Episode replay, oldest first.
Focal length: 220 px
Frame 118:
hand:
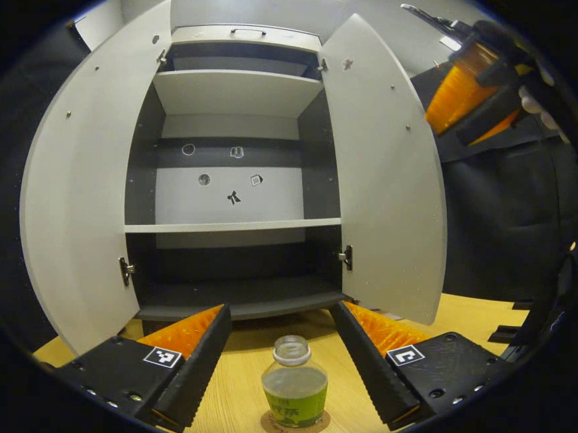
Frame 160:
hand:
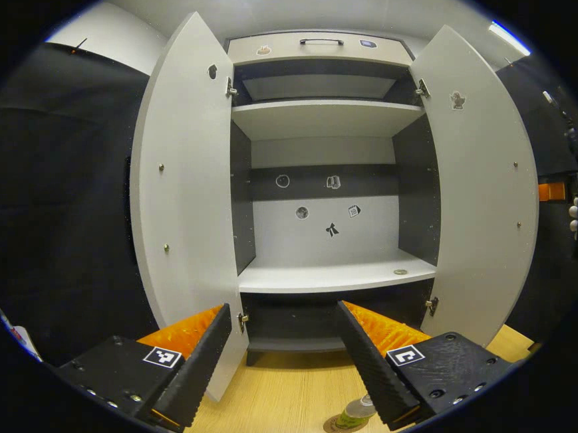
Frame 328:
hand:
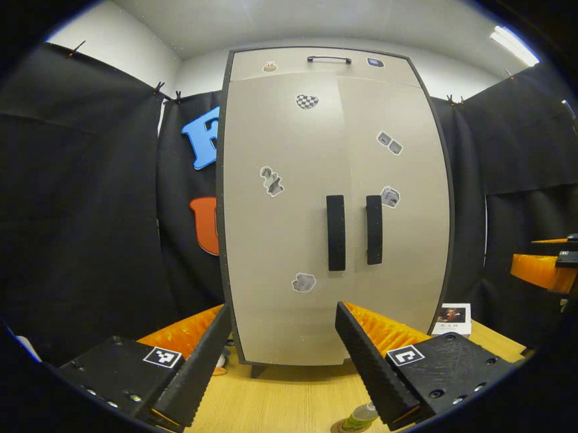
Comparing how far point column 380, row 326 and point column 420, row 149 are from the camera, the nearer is point column 380, row 326.
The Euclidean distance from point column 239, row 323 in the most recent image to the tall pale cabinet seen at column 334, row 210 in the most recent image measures 33.6 centimetres.
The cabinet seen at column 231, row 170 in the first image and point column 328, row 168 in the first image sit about 31.1 centimetres from each other.
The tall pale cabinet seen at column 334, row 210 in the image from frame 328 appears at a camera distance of 36.6 centimetres.
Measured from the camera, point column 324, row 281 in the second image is 44.9 centimetres away.
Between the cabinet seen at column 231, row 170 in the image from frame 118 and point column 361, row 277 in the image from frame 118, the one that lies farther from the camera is the cabinet seen at column 231, row 170 in the image from frame 118.
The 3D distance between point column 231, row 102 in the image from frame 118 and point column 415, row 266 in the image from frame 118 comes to 68.6 centimetres.
